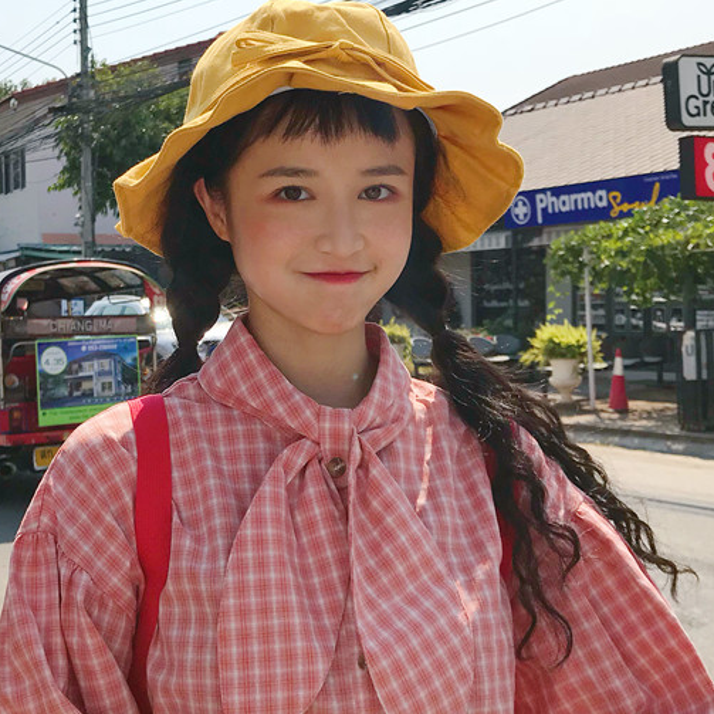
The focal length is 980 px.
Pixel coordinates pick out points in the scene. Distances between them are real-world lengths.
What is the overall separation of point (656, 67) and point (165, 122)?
11765 millimetres

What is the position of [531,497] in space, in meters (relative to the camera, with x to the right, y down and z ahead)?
(0.23, 0.19, 1.33)

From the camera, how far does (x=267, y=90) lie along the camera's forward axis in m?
1.22

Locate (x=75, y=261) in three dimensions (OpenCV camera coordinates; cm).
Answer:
(-243, -82, 837)

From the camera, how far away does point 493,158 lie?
1.47m

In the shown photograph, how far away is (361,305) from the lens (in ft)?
4.36

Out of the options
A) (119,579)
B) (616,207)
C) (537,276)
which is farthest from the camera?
(537,276)

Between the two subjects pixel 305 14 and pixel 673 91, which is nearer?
pixel 305 14

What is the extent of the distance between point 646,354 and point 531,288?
7.89ft

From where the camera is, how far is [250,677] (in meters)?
1.09

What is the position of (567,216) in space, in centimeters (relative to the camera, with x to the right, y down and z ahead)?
(333, -223, 1559)

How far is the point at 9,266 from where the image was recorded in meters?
24.4

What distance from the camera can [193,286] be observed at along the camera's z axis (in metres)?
1.53

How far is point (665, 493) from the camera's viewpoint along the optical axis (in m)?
8.02

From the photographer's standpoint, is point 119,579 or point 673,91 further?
point 673,91

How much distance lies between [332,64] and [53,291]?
7.91 metres

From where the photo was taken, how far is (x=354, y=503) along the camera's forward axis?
1.22 m

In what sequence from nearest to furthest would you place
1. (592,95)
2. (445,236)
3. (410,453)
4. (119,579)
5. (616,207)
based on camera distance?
(119,579)
(410,453)
(445,236)
(616,207)
(592,95)

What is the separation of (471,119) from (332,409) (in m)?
0.47

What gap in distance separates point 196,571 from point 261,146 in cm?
55

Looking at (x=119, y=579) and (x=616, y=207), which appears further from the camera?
(x=616, y=207)

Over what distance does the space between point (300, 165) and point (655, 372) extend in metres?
17.1

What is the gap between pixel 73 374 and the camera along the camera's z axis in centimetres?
778
